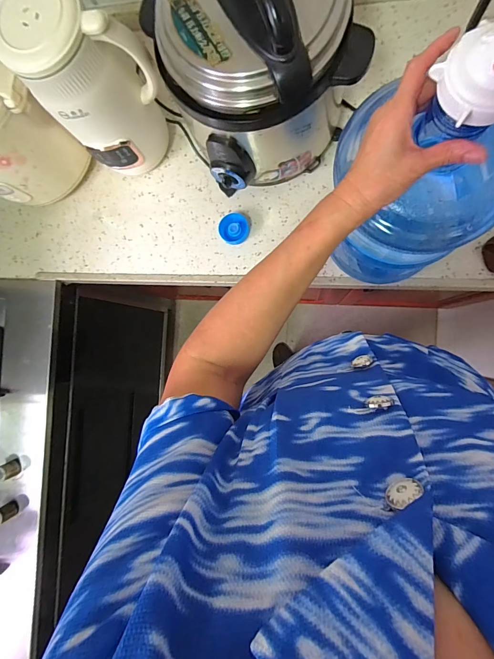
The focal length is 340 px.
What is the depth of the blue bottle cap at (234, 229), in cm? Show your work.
Opposite edges: (234, 212), (234, 245)
True size ≈ 6.6 cm
Apparent size = 245 - 212 = 33 px
Depth = focal length · true size / apparent size = 340 · 6.6 / 33 = 68.0 cm
